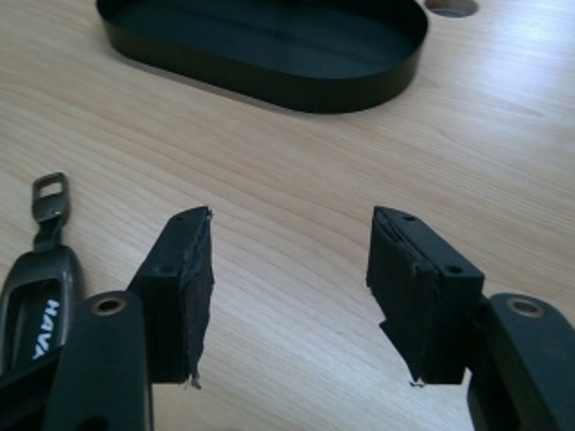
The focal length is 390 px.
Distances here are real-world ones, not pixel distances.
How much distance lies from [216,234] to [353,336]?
0.303ft

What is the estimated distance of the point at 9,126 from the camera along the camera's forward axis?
279mm

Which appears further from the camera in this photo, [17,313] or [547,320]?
[17,313]

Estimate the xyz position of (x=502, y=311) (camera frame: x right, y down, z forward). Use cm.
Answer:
(3.5, 1.6, 6.7)

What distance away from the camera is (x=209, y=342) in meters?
0.19

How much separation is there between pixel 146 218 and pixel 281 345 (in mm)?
110

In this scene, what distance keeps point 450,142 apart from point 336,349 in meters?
0.16

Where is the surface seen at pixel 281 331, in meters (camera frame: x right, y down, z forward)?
(-0.003, 0.056, 0.190)

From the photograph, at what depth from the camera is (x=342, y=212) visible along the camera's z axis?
0.764 feet

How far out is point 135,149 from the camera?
0.866 feet

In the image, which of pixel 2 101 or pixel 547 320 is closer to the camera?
pixel 547 320

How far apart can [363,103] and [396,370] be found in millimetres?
182

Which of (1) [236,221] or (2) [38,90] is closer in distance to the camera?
(1) [236,221]

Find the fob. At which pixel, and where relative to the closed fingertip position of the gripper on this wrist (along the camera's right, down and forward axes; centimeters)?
(42,297), offset (-12.0, 3.4, 6.9)

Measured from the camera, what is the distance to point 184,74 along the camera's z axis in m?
0.31

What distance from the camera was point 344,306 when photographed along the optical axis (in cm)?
19.8

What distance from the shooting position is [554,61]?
0.32m

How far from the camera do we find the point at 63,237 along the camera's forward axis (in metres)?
0.22
